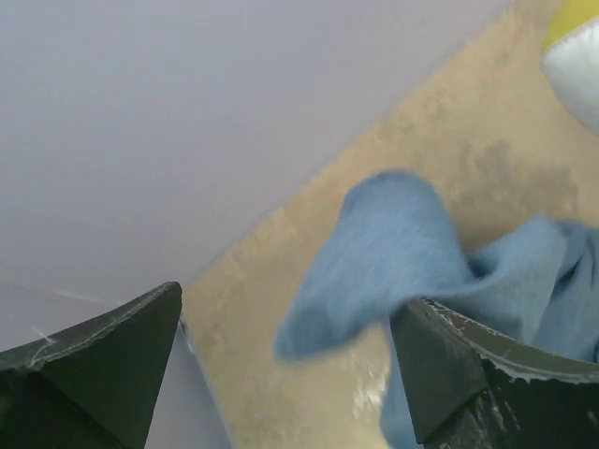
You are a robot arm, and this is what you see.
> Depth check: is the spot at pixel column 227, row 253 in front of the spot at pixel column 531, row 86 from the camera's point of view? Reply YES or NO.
NO
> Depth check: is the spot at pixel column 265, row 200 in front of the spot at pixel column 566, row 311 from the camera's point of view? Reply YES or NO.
NO
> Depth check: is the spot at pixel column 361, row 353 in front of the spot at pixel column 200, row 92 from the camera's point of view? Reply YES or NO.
NO
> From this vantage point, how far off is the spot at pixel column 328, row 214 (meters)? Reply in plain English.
Maybe 0.614 m.
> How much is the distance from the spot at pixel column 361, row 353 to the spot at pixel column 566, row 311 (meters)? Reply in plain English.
About 0.256 m apart.
